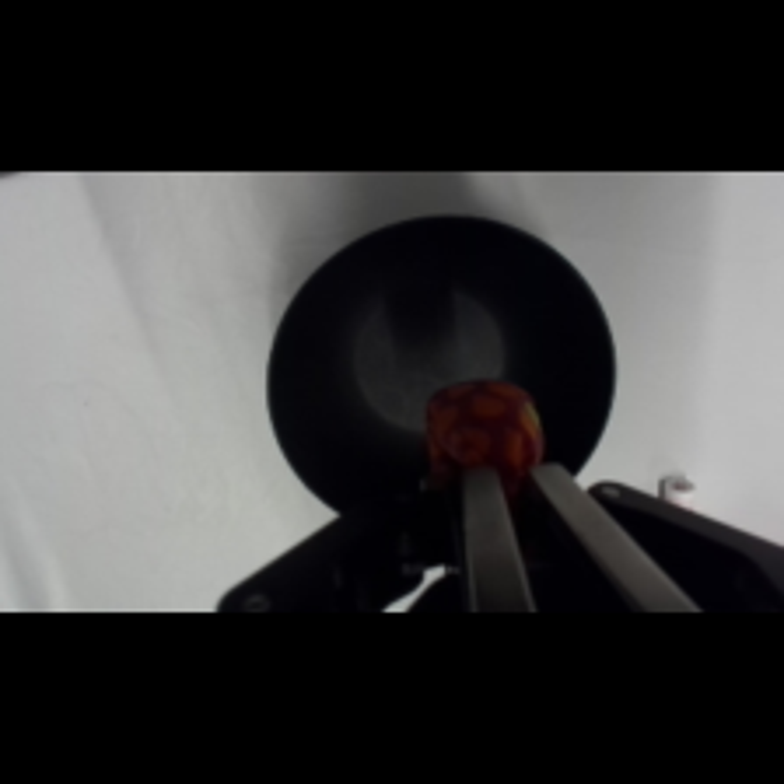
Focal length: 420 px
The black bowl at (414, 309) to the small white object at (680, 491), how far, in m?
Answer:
approx. 0.223 m
